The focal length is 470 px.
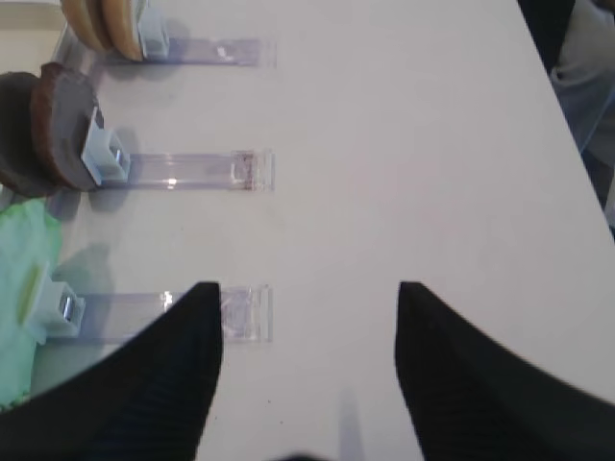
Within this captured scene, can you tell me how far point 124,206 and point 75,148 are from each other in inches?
2.30

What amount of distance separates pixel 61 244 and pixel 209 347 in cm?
29.3

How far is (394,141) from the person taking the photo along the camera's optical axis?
1.370ft

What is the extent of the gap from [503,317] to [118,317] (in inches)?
10.53

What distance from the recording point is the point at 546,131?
1.405ft

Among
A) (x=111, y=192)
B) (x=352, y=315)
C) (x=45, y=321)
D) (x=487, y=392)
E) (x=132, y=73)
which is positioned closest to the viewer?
(x=487, y=392)

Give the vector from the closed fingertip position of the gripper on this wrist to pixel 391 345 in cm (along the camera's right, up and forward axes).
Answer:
(5.6, -6.3, 19.7)

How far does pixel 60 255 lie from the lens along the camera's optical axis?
347 mm

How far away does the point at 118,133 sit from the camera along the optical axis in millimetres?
410

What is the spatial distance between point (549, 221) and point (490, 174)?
59 mm

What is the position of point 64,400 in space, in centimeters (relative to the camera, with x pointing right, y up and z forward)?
(-3.5, -2.6, 6.7)

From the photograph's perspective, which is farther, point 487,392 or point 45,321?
point 45,321

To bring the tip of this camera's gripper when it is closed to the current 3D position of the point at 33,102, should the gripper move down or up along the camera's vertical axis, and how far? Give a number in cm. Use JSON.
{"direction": "up", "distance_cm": 9.8}

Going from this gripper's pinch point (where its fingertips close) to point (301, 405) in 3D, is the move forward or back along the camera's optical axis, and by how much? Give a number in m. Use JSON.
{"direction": "forward", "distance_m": 0.174}

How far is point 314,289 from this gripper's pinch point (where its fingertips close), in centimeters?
21.9

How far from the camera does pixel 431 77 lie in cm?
46.2

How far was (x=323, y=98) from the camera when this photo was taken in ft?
1.455

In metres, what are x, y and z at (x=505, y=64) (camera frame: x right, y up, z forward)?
(0.196, 0.152, 0.474)

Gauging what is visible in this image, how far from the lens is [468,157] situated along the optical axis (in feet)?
1.346

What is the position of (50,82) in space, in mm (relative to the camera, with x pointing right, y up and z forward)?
(-169, 87, 308)

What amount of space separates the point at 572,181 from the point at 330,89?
22.7 centimetres

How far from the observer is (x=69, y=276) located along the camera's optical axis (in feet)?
1.110

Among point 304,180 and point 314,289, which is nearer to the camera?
point 314,289

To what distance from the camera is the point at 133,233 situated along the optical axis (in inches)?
14.13

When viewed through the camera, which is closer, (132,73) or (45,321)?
(45,321)

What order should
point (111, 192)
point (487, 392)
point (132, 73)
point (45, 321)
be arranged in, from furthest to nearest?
point (132, 73) > point (111, 192) > point (45, 321) > point (487, 392)

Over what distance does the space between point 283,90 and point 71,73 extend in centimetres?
18.4
